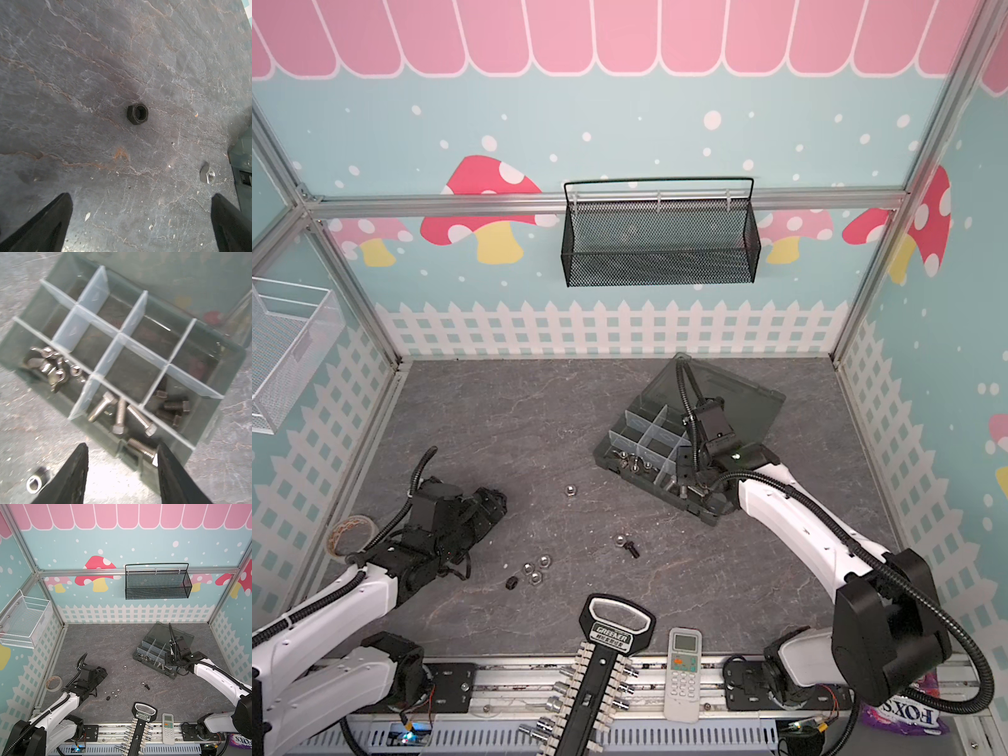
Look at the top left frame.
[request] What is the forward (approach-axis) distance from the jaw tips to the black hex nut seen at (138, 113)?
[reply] 8.2 cm forward.
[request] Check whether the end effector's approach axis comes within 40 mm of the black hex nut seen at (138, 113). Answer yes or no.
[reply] yes
